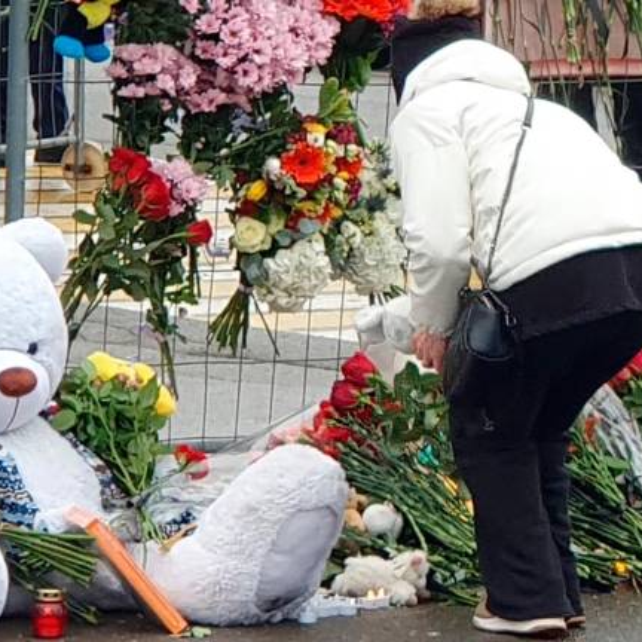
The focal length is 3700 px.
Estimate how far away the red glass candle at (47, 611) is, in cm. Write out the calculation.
Edge pixels: (49, 588), (49, 639)
Physical span: about 11.2 cm
Span in pixels = 639 - 588 = 51 px
Distance from the camera = focal length * physical span / span in pixels = 3700 * 11.2 / 51 = 812.5 cm
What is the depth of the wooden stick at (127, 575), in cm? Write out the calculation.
Edge pixels: (74, 507), (186, 633)
Physical span: about 37.0 cm
Span in pixels = sqrt((186 - 74)^2 + (633 - 507)^2) = 169 px
Distance from the camera = focal length * physical span / span in pixels = 3700 * 37.0 / 169 = 810.1 cm
